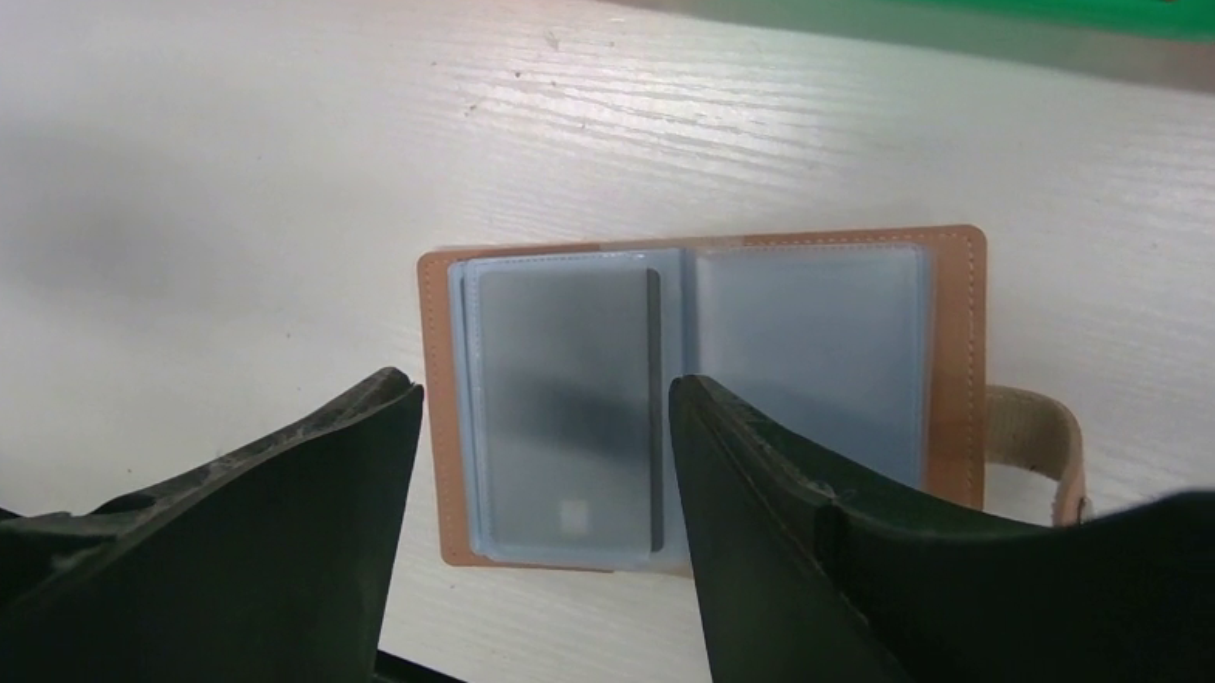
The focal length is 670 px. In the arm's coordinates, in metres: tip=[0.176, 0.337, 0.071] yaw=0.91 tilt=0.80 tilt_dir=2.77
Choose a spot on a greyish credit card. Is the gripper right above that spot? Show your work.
Greyish credit card: at (554, 358)
Where the gripper would land: (583, 359)
Offset right in the image ≈ -0.008 m
Offset up in the image ≈ 0.000 m
Image right, in the arm's axes = (cos(yaw), sin(yaw)) = (cos(0.91), sin(0.91)) = (0.614, 0.790)
Image up, in the arm's axes = (-sin(yaw), cos(yaw)) = (-0.790, 0.614)
Move = offset right * image right + offset up * image up = -0.008 * (0.614, 0.790) + 0.000 * (-0.790, 0.614) = (-0.005, -0.006) m
Goal = tip + move = (0.176, 0.337) + (-0.005, -0.006) = (0.171, 0.331) m
Distance to move = sqrt((-0.005)^2 + (-0.006)^2) = 0.008 m
Lined up (within 0.02 m)? 0.008 < 0.02, so yes
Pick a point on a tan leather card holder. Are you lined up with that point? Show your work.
Tan leather card holder: at (816, 350)
Where the gripper would land: (583, 359)
Offset right in the image ≈ 0.062 m
Offset up in the image ≈ 0.005 m
Image right, in the arm's axes = (cos(yaw), sin(yaw)) = (cos(0.91), sin(0.91)) = (0.614, 0.790)
Image up, in the arm's axes = (-sin(yaw), cos(yaw)) = (-0.790, 0.614)
Move = offset right * image right + offset up * image up = 0.062 * (0.614, 0.790) + 0.005 * (-0.790, 0.614) = (0.034, 0.052) m
Goal = tip + move = (0.176, 0.337) + (0.034, 0.052) = (0.210, 0.389) m
Distance to move = sqrt(0.034^2 + 0.052^2) = 0.062 m
Lined up (within 0.02 m)? 0.062 >= 0.02, so no
